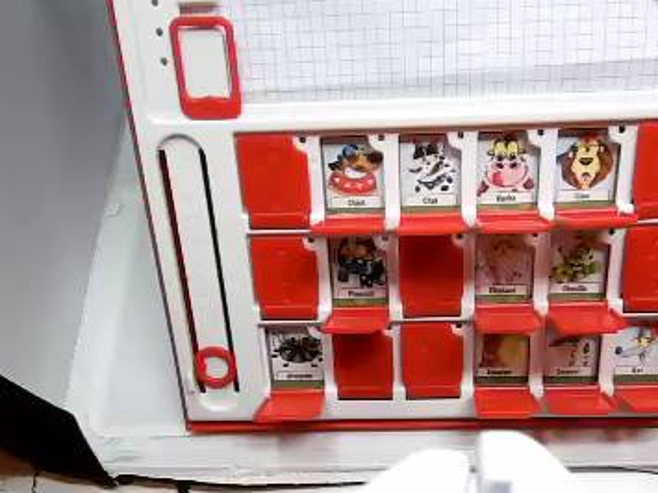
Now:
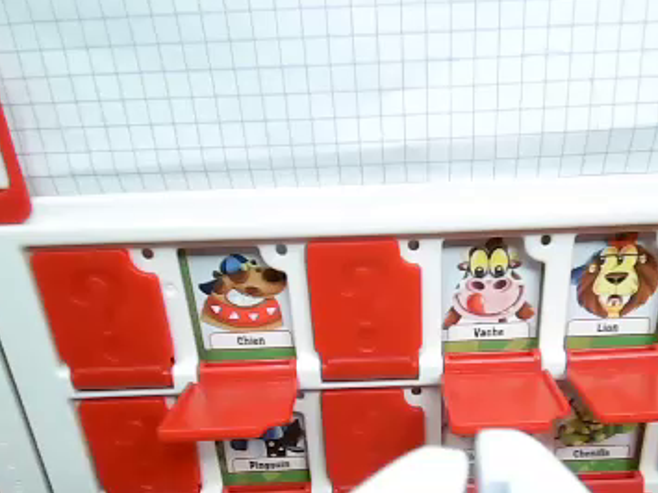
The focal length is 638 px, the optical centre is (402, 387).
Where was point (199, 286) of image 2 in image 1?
[328, 164]
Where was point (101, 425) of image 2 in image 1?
[262, 254]
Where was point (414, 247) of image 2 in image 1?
[460, 137]
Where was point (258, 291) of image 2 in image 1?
[363, 168]
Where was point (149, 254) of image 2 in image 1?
[303, 140]
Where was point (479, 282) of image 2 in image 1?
[500, 163]
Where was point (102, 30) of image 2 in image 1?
[293, 7]
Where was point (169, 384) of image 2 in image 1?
[307, 226]
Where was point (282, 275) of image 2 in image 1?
[380, 155]
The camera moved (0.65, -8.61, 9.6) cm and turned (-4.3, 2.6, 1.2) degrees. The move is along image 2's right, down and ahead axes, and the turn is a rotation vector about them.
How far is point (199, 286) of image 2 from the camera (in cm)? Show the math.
Match in image 1: (328, 164)
Lens distortion: small
Without the rotation = (328, 164) rotated by (4.3, -2.6, -1.2) degrees = (290, 109)
Shift in y = 109 - 286 = -177 px
Pixels from centre = 109 - 387 = -278 px
Depth = (focal length * move down - pixels from centre * move ahead) / shift = (638 * (-8.61) - (-278) * 9.6) / (-177) = (-5493.18 - (-2668.8)) / (-177) = -2824.38 / (-177) = 16.0 cm
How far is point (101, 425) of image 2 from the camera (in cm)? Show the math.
Match in image 1: (262, 254)
Lens distortion: small
Without the rotation = (262, 254) rotated by (4.3, -2.6, -1.2) degrees = (225, 205)
Shift in y = 205 - 425 = -220 px
Pixels from centre = 205 - 387 = -182 px
Depth = (focal length * move down - pixels from centre * move ahead) / shift = (638 * (-8.61) - (-182) * 9.6) / (-220) = (-5493.18 - (-1747.2)) / (-220) = -3745.98 / (-220) = 17.0 cm
